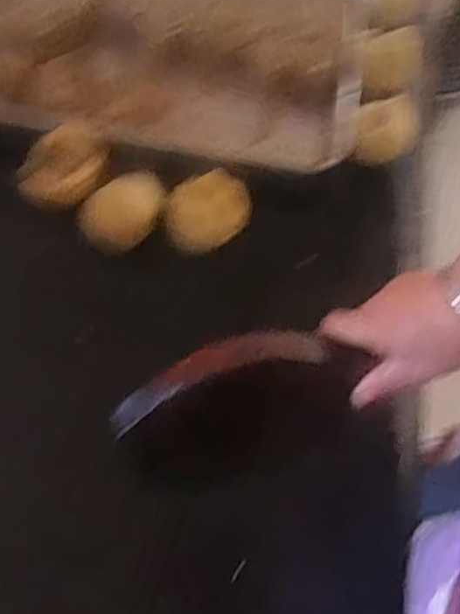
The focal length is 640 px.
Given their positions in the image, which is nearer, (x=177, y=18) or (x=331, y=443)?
(x=331, y=443)

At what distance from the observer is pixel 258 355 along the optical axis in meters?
0.498

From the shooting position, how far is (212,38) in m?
0.761

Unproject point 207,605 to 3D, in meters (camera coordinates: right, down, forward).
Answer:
(-0.022, 0.274, 0.622)

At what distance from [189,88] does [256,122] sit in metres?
0.093

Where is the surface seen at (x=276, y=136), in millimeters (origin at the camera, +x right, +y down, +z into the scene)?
(56, -206, 757)

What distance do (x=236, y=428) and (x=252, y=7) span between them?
0.502 m

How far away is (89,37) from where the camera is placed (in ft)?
2.486

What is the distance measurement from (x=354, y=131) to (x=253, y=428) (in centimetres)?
34.4

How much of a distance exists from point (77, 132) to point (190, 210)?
0.155 metres

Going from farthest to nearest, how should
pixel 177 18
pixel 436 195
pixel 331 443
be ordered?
pixel 436 195, pixel 177 18, pixel 331 443

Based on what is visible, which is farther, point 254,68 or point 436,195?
point 436,195

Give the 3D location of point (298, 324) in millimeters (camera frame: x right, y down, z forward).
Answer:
(89, 22, 850)

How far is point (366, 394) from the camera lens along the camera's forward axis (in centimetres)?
51.8

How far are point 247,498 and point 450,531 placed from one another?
0.252 meters

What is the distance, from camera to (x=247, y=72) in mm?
766

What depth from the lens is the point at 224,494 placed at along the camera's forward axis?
25.03 inches

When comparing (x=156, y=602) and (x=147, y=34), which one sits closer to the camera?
(x=156, y=602)

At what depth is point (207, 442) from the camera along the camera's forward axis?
2.085ft

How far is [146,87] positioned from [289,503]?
496 mm

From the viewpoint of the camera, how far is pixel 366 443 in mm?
612

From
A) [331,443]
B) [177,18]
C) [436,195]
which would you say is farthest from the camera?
[436,195]

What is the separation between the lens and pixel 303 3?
2.520 feet
